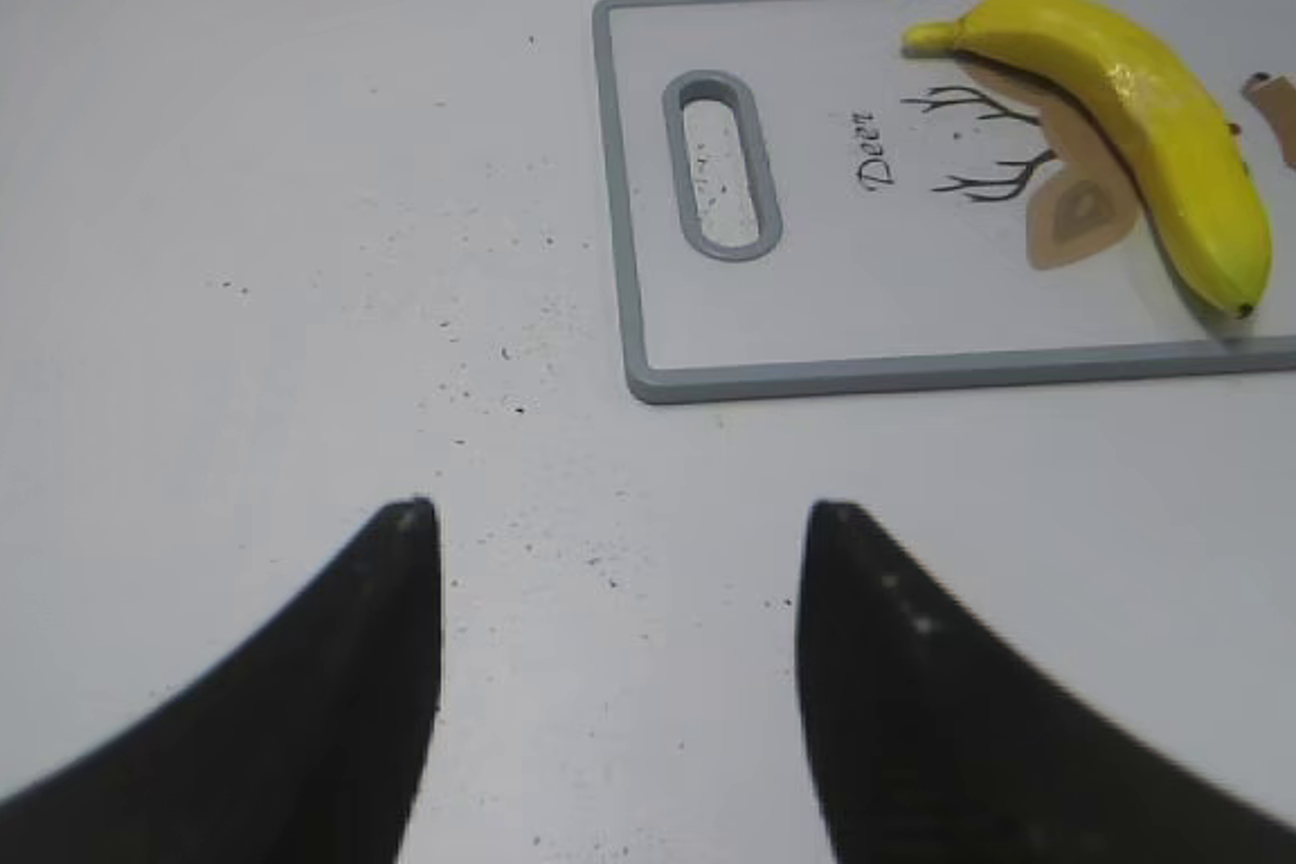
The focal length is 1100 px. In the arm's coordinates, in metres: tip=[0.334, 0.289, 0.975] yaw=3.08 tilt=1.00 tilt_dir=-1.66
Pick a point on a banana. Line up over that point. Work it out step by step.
Banana: pixel (1135, 122)
Going straight down, the gripper lands: below the image
Offset right in the image ~ 0.207 m
Offset up in the image ~ 0.261 m
Image right, in the arm's axes = (cos(yaw), sin(yaw)) = (cos(3.08), sin(3.08)) = (-0.998, 0.062)
Image up, in the arm's axes = (-sin(yaw), cos(yaw)) = (-0.062, -0.998)
Move = offset right * image right + offset up * image up = 0.207 * (-0.998, 0.062) + 0.261 * (-0.062, -0.998) = (-0.223, -0.248) m
New position = tip + move = (0.334, 0.289) + (-0.223, -0.248) = (0.111, 0.041) m
Length of the move = sqrt((-0.223)**2 + (-0.248)**2) = 0.334 m
Lined up already (within 0.02 m)? 0.334 >= 0.02, so no
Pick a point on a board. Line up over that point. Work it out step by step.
Board: pixel (640, 302)
Going straight down, the gripper lands: below the image
Offset right in the image ~ 0.021 m
Offset up in the image ~ 0.196 m
Image right, in the arm's axes = (cos(yaw), sin(yaw)) = (cos(3.08), sin(3.08)) = (-0.998, 0.062)
Image up, in the arm's axes = (-sin(yaw), cos(yaw)) = (-0.062, -0.998)
Move = offset right * image right + offset up * image up = 0.021 * (-0.998, 0.062) + 0.196 * (-0.062, -0.998) = (-0.033, -0.194) m
New position = tip + move = (0.334, 0.289) + (-0.033, -0.194) = (0.301, 0.095) m
Length of the move = sqrt((-0.033)**2 + (-0.194)**2) = 0.197 m
Lined up already (within 0.02 m)? 0.197 >= 0.02, so no
